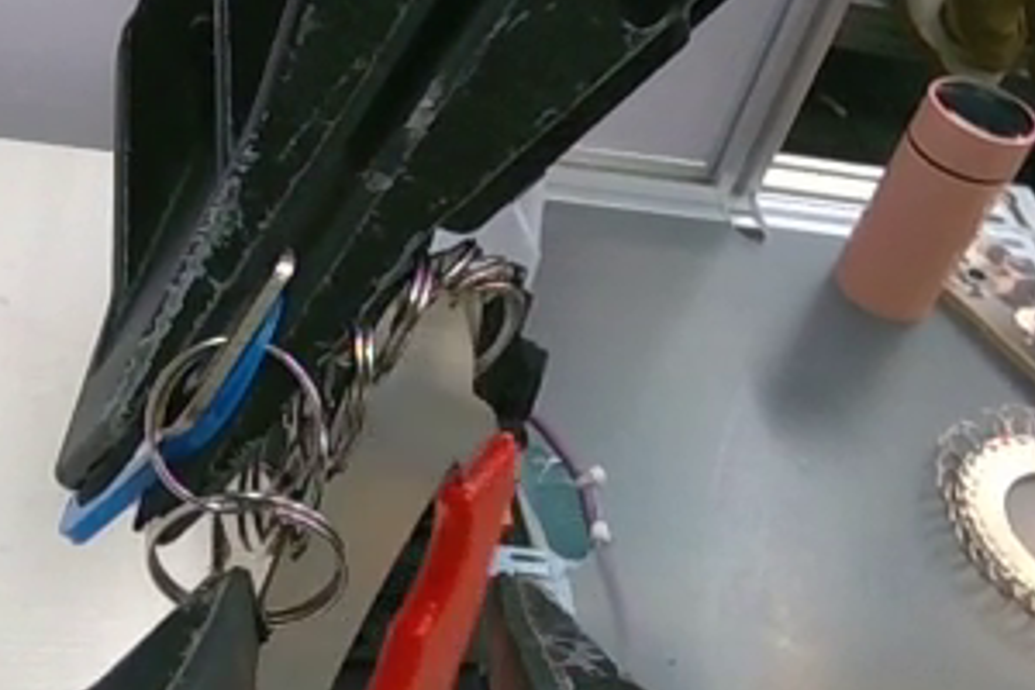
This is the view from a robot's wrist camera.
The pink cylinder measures 6.0 cm across.
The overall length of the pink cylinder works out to 14.4 cm.
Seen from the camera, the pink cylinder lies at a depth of 76.7 cm.
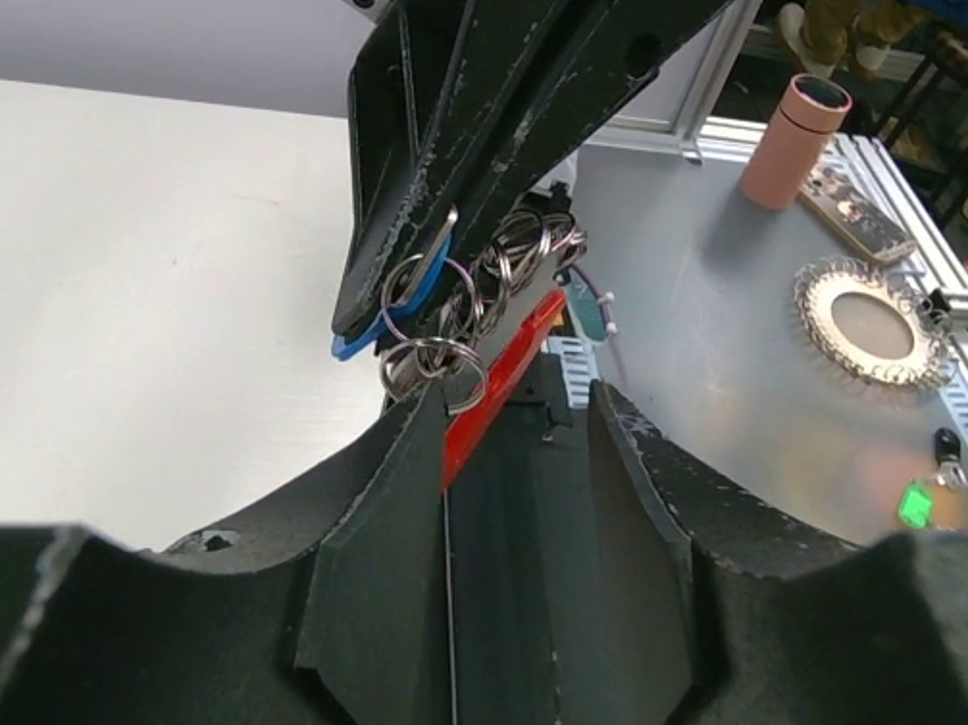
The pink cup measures 6.4 cm across.
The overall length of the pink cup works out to 14.6 cm.
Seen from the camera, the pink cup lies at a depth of 77.7 cm.
